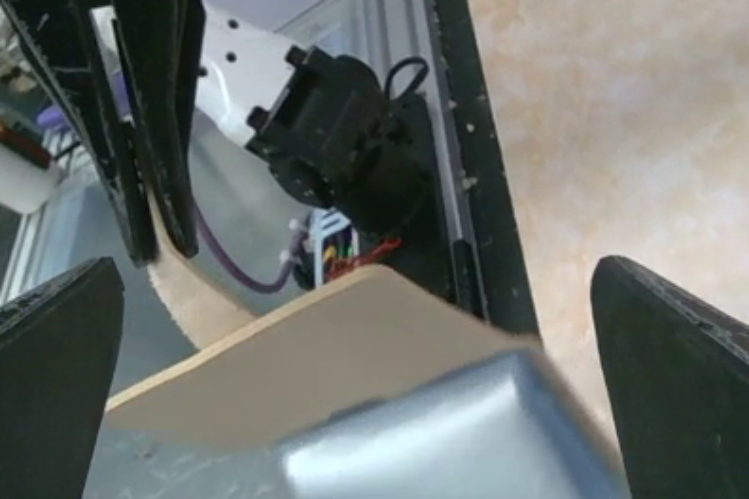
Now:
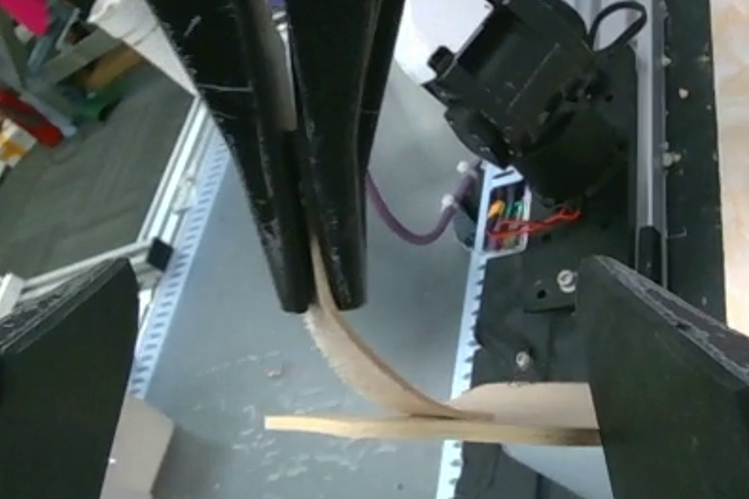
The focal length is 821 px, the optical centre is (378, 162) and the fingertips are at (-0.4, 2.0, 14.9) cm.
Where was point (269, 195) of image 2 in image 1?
[111, 155]
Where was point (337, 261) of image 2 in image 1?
[170, 206]
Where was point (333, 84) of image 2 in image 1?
[153, 59]
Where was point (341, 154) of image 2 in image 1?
[163, 114]
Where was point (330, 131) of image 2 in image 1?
[153, 98]
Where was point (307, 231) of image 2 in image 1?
[143, 185]
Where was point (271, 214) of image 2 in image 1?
[114, 171]
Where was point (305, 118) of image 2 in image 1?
[134, 91]
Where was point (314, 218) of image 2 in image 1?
[148, 171]
